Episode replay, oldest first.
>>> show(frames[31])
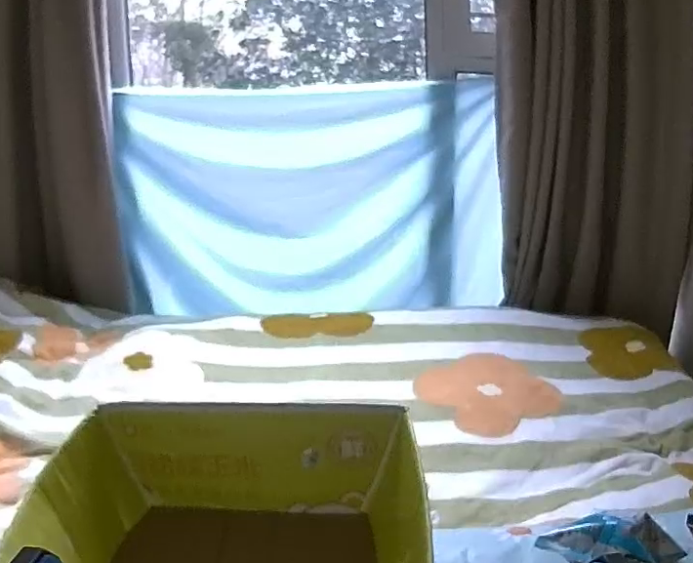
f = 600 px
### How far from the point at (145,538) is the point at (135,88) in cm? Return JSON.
{"result_cm": 143}

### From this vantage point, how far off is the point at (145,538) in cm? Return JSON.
{"result_cm": 52}

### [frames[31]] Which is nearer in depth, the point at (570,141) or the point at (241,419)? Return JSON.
{"result": "point at (241,419)"}

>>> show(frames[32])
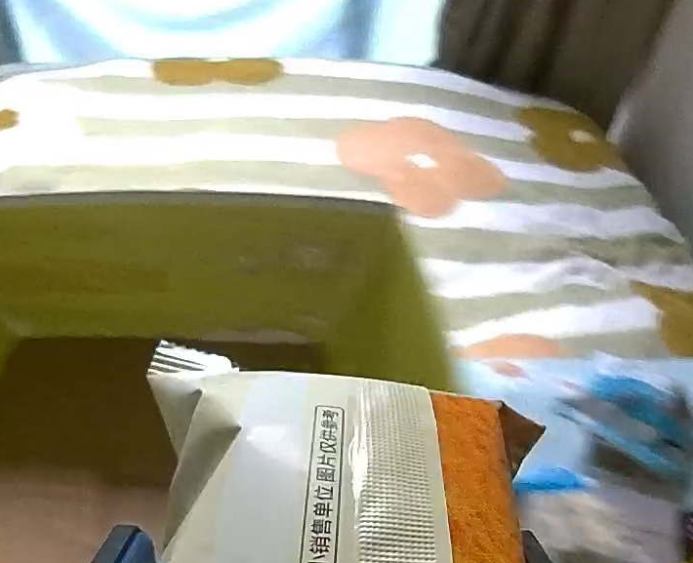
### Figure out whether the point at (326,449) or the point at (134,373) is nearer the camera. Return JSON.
{"result": "point at (326,449)"}

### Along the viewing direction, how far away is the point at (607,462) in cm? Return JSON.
{"result_cm": 40}

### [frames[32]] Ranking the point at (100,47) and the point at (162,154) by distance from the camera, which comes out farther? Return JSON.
{"result": "point at (100,47)"}

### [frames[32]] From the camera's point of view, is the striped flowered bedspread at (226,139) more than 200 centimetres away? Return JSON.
{"result": false}

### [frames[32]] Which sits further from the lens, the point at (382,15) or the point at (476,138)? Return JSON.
{"result": "point at (382,15)"}

